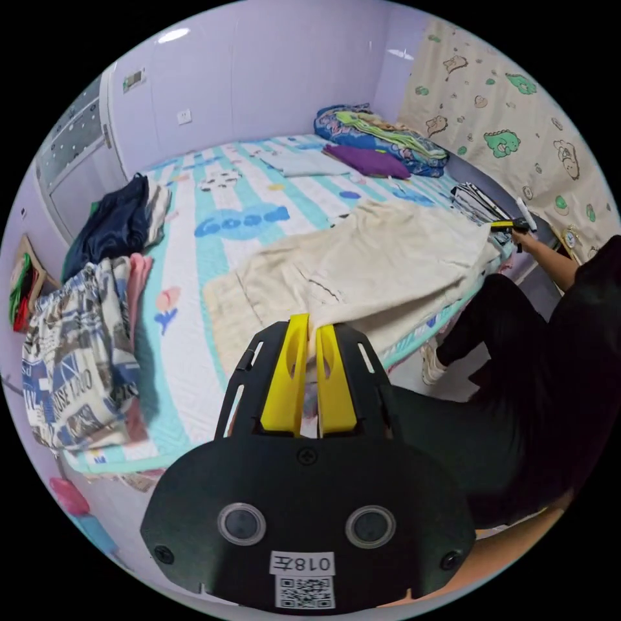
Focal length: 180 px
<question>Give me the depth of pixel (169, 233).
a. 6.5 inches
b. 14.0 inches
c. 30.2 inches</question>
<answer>b. 14.0 inches</answer>
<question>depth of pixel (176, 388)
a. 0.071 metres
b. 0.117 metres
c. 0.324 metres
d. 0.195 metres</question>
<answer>d. 0.195 metres</answer>
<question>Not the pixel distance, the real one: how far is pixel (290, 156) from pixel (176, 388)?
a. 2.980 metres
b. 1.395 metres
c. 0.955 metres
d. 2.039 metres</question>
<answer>c. 0.955 metres</answer>
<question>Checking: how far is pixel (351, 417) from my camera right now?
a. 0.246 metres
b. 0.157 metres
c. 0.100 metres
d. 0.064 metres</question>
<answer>d. 0.064 metres</answer>
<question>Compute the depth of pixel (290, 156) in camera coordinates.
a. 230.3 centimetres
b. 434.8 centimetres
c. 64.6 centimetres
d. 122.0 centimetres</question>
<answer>c. 64.6 centimetres</answer>
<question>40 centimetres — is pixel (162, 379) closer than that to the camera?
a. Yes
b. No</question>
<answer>a. Yes</answer>
